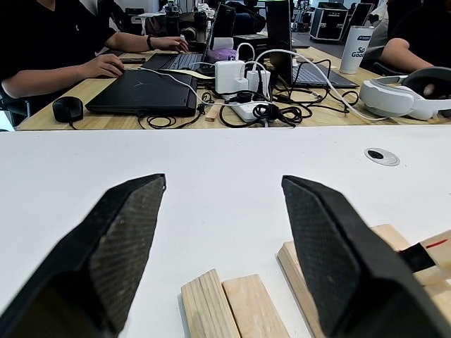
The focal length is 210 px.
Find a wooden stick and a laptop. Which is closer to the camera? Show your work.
Wooden stick: at (256, 315), depth ≈ 17.6 cm
Laptop: at (287, 73), depth ≈ 72.7 cm
Compare the depths: 17.6 < 72.7
Answer: wooden stick
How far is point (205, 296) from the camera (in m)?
0.19
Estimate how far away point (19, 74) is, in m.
0.70
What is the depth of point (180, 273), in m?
0.23
